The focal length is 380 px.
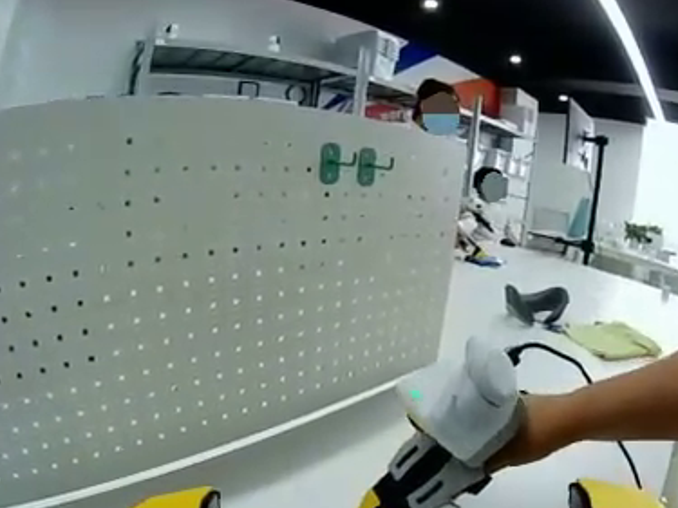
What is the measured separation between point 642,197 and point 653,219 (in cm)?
36.5

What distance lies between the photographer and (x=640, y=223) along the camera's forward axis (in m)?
4.329

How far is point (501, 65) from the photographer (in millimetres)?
4369

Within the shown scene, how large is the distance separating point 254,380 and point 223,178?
21.7 cm

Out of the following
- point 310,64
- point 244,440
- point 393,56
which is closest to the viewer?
point 244,440

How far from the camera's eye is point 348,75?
2612 millimetres

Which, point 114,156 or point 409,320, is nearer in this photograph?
point 114,156

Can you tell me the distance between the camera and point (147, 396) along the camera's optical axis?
1.061 ft

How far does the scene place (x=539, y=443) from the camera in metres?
0.235

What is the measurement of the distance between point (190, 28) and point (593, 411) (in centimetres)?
303.9

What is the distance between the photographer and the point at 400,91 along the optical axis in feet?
9.710

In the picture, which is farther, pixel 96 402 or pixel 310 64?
pixel 310 64

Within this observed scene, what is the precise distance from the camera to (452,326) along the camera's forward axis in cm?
79.8

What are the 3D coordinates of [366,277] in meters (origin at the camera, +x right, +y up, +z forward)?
(0.033, -0.029, 0.473)

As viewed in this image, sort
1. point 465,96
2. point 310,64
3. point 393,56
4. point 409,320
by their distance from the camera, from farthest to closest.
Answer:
point 465,96 → point 393,56 → point 310,64 → point 409,320

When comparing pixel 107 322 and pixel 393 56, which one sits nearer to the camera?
pixel 107 322

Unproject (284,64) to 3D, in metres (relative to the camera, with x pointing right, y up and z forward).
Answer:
(-0.399, 1.303, 2.376)

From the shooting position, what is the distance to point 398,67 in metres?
3.561

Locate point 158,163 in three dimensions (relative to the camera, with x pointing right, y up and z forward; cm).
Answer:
(-15.5, 8.1, 29.6)

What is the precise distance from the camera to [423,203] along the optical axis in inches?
19.96

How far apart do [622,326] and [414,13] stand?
12.197 feet

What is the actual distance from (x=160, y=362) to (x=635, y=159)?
6.282 m

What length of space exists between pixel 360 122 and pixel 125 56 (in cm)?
254.1
